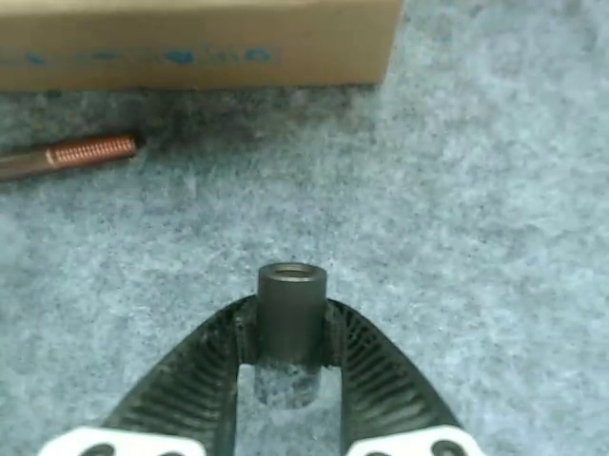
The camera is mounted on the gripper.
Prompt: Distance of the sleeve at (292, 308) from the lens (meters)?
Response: Approximately 0.108 meters.

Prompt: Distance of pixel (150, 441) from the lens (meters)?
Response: Approximately 0.072 meters.

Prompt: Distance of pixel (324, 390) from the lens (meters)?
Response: Approximately 0.139 meters.

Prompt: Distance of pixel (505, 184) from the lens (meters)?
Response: Approximately 0.136 meters.

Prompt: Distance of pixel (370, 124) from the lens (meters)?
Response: Approximately 0.142 meters.

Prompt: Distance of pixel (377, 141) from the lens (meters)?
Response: Approximately 0.142 meters.

